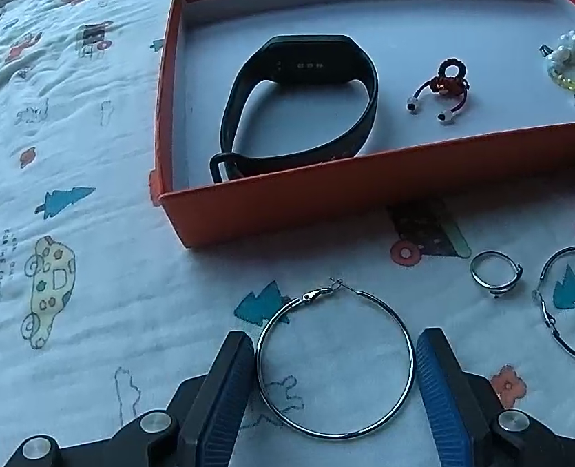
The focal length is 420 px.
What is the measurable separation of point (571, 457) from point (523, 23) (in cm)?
28.7

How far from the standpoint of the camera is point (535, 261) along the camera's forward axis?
0.137 metres

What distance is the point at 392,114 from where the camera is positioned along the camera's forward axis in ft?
0.613

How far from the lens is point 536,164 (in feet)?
0.500

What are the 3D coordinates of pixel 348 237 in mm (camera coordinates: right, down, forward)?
(22, 2, 152)

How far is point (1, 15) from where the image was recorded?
0.327 m

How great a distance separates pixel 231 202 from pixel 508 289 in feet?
0.321

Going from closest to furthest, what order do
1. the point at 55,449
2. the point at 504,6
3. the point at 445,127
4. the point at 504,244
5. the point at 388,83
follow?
1. the point at 55,449
2. the point at 504,244
3. the point at 445,127
4. the point at 388,83
5. the point at 504,6

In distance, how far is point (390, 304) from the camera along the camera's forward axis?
13.5cm

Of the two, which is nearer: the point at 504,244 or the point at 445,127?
the point at 504,244

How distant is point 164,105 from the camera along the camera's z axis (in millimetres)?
167

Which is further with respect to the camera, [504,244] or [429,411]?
[504,244]

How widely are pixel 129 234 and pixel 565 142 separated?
18.2cm

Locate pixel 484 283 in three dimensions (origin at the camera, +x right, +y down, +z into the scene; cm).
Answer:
(6.7, 1.7, 13.3)

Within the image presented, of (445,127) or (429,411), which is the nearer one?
(429,411)

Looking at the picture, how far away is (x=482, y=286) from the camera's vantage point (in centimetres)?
13.4

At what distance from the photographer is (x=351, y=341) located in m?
0.129

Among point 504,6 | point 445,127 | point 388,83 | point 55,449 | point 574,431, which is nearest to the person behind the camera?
point 55,449

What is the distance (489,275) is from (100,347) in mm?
140

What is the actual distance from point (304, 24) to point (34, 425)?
0.255 m

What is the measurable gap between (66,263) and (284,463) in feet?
0.377

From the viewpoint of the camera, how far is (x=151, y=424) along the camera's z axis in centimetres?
7.8

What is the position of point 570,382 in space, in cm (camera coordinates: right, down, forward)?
(9.1, 5.0, 10.9)
